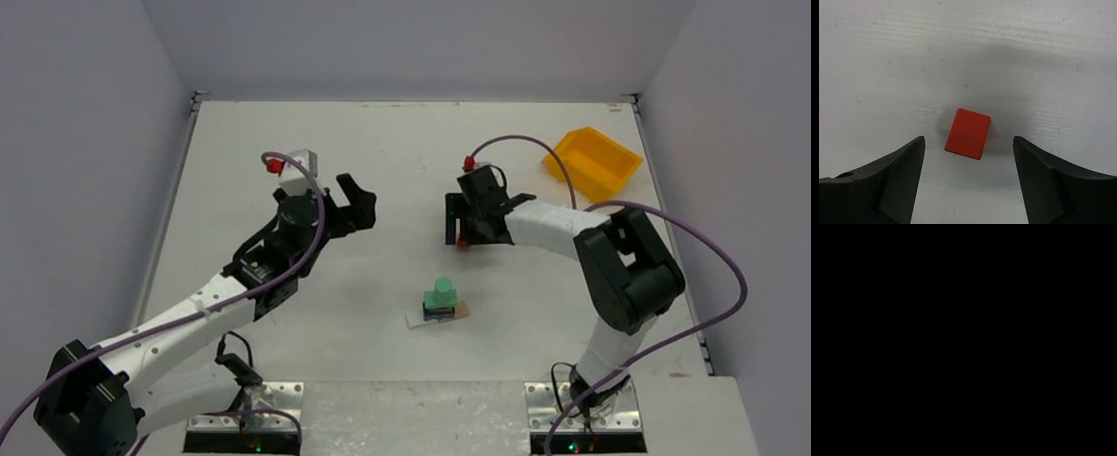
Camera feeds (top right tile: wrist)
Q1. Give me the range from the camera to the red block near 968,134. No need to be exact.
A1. 15cm

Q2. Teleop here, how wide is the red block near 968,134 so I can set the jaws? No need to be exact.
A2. 3cm

